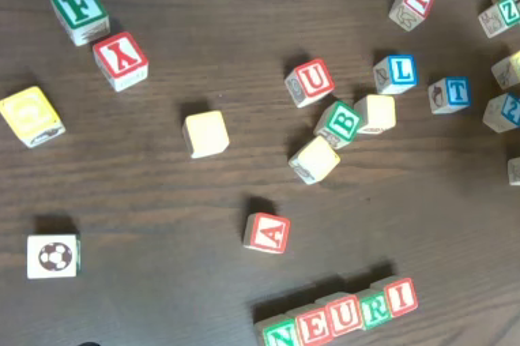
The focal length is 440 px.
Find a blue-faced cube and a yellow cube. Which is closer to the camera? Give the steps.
Blue-faced cube: pixel (395, 75), depth ≈ 43.6 cm
Yellow cube: pixel (204, 132), depth ≈ 36.4 cm
Compare the depths: 36.4 < 43.6
Answer: yellow cube
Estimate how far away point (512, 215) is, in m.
0.52
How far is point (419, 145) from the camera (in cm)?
47.8
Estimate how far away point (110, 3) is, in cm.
37.3
